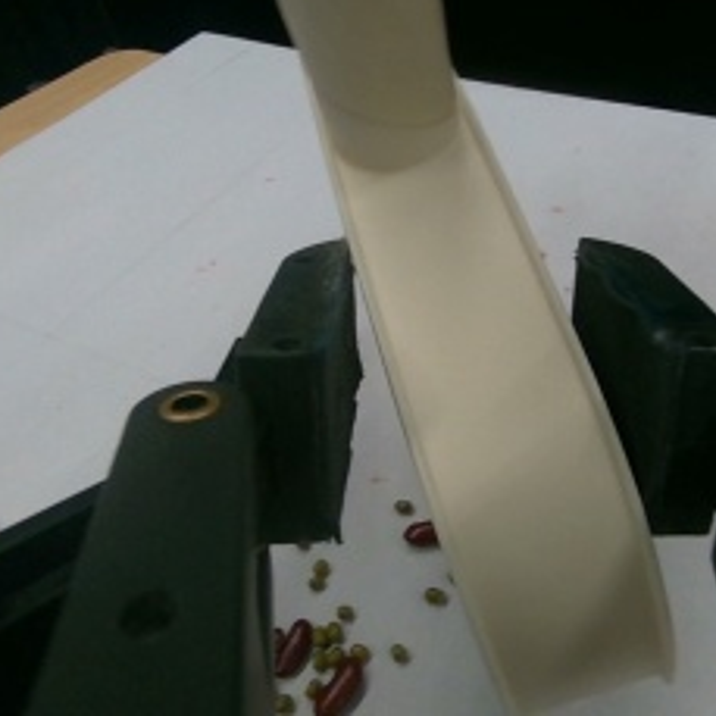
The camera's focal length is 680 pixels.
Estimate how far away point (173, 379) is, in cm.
26.8
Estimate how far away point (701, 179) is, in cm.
35.1
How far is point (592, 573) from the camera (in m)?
0.082
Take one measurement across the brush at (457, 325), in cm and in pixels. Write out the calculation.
Actual size ≈ 2.6 cm
Opposite edges: (383, 350), (558, 292)
Apparent size = √((558 − 383)² + (350 − 292)²) = 184 px
